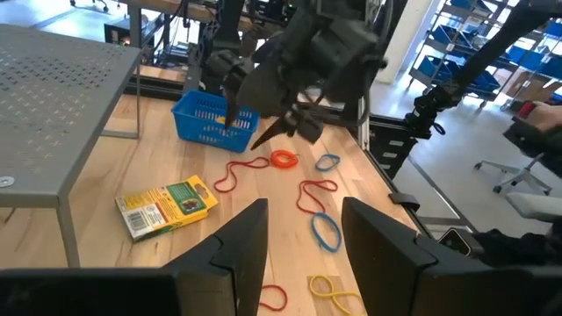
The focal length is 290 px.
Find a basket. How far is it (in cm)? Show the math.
Location: (209, 134)
Edge pixels: (171, 109), (253, 132)
Apparent size = sqrt((253 - 171)^2 + (132 - 109)^2) = 85 px
True size: about 15.0 cm
Distance from the camera = focal length * true size / apparent size = 290 * 15.0 / 85 = 51.2 cm
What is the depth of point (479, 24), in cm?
395.6
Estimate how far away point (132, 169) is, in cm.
43.1
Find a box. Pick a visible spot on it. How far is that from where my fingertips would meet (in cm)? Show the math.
Where the fingertips would meet: pixel (309, 210), depth: about 11.0 cm
Box: pixel (159, 210), depth: about 36.7 cm
Forward = object depth - fingertip depth = 36.7 - 11.0 = 25.7 cm
Right of the fingertips: about -17.0 cm
Down from the fingertips: about 4.5 cm
Straight-line distance = sqrt(forward^2 + right^2 + down^2) = sqrt(25.7^2 + (-17.0)^2 + 4.5^2) = 31.1 cm
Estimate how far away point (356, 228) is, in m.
0.091
